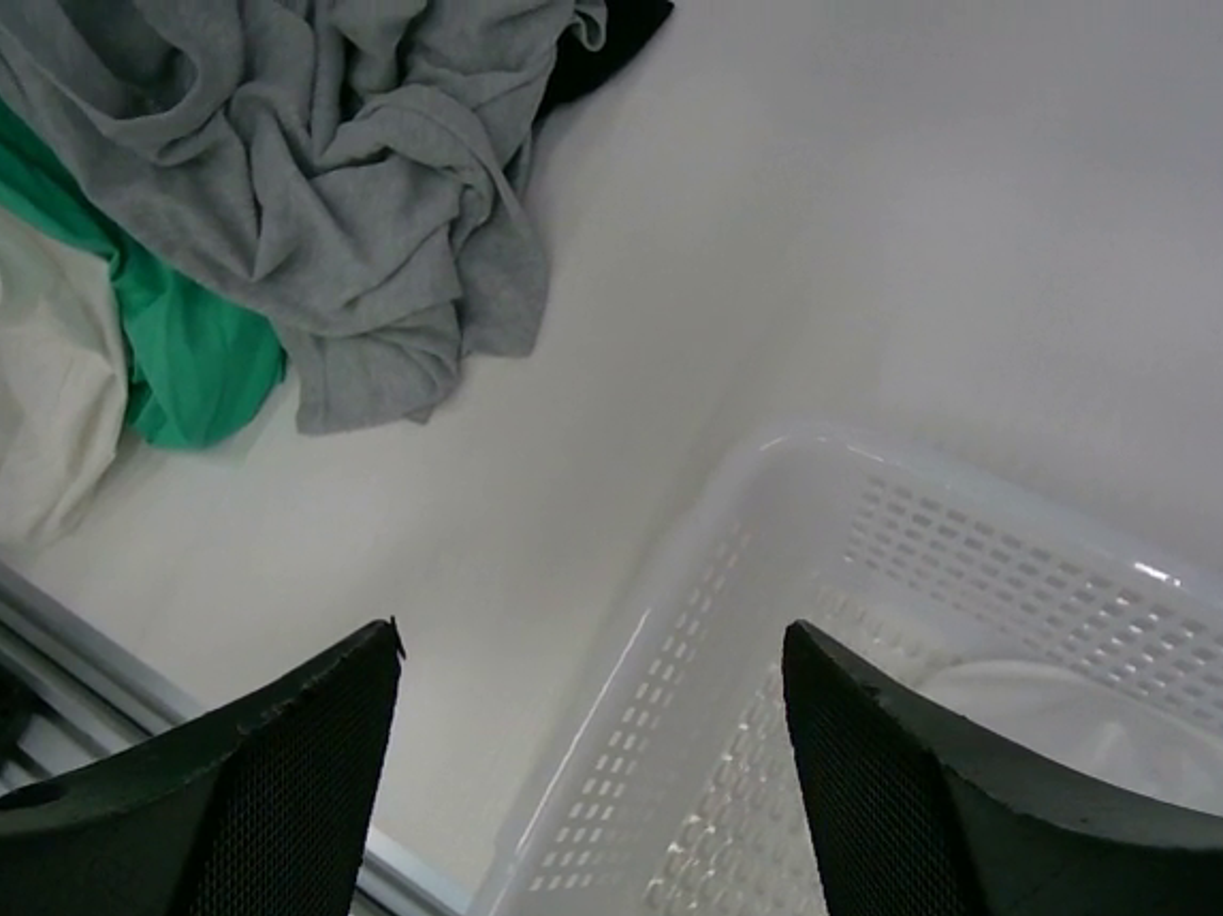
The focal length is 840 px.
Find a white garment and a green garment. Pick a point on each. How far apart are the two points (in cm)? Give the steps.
White garment: at (24, 364), depth ≈ 47.5 cm
Green garment: at (205, 357), depth ≈ 46.5 cm
Gap in the image plane ≈ 11.0 cm
Depth gap = 47.5 − 46.5 = 1.0 cm
Distance = √(gap in the image plane² + depth gap²) = √(11.0² + 1.0²) = 11.0 cm
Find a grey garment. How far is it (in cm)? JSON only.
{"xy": [319, 159], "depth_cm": 42.4}
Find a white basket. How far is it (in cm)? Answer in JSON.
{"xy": [656, 844], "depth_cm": 38.6}
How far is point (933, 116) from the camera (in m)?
0.44
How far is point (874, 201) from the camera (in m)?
0.44
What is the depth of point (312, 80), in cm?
43.8
